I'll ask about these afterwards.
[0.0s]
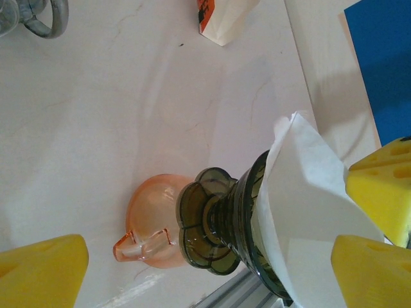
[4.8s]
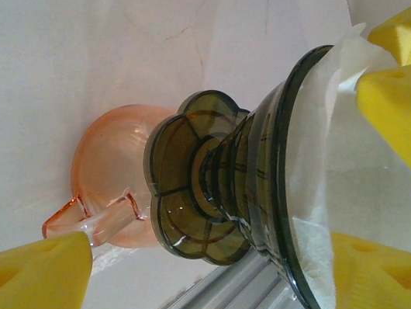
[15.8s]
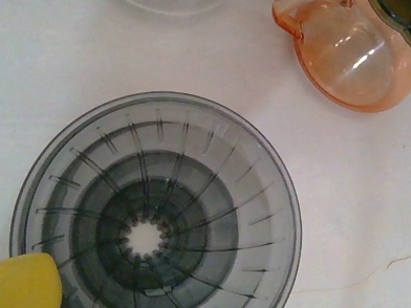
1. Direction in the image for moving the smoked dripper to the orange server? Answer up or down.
Up.
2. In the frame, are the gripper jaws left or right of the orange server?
Left.
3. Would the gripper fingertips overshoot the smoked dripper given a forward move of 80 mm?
No.
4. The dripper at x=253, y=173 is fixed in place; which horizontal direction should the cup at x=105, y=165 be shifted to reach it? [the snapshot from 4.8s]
Right.
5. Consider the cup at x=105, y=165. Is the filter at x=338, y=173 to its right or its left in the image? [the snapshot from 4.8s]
Right.
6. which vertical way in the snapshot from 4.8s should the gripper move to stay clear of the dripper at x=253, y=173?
Down.
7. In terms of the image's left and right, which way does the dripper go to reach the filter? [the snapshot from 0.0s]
Right.
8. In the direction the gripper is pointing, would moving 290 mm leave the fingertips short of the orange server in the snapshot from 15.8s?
No.
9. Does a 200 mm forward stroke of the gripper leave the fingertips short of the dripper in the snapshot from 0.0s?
No.
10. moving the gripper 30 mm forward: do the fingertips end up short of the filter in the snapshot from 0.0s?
Yes.
